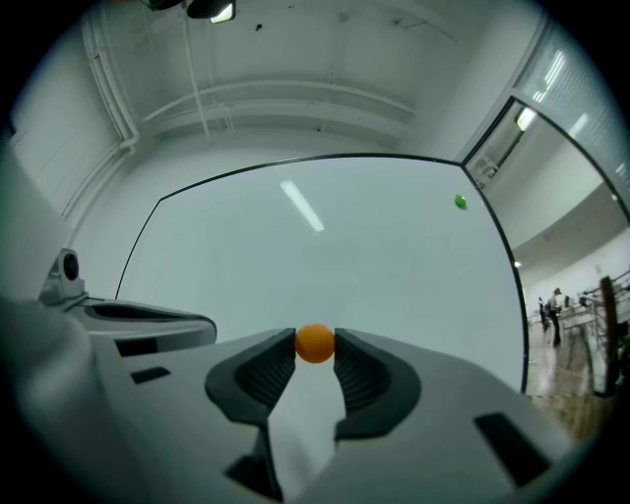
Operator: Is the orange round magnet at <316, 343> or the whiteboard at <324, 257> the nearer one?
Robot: the orange round magnet
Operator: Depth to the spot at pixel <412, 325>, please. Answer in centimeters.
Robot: 16.5 cm
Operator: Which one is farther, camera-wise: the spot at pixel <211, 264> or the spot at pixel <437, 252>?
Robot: the spot at pixel <211, 264>
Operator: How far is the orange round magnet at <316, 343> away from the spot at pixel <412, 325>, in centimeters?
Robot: 14.9 cm
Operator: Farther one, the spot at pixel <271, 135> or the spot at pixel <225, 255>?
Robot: the spot at pixel <271, 135>
